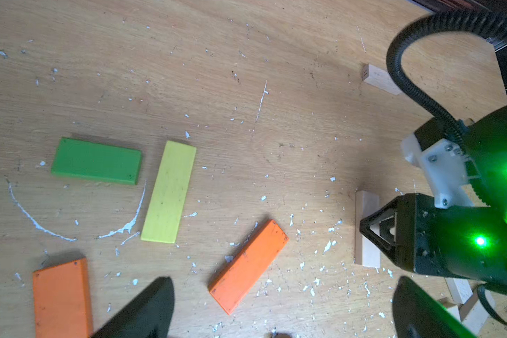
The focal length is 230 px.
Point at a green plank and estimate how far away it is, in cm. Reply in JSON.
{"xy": [96, 161], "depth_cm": 20.5}
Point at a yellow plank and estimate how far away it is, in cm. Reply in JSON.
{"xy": [169, 191], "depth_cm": 22.2}
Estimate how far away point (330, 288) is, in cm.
28.0
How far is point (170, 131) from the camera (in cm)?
24.9
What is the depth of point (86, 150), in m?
0.204
